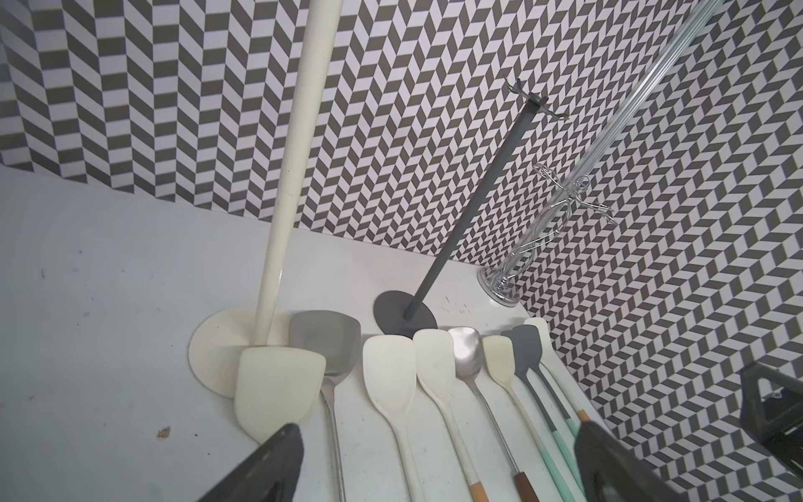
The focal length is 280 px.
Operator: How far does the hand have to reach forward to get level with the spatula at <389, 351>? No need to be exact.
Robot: 29 cm
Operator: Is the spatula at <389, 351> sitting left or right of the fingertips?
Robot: Left
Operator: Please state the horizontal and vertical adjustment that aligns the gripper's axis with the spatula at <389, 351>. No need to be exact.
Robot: Left 6 cm and down 23 cm
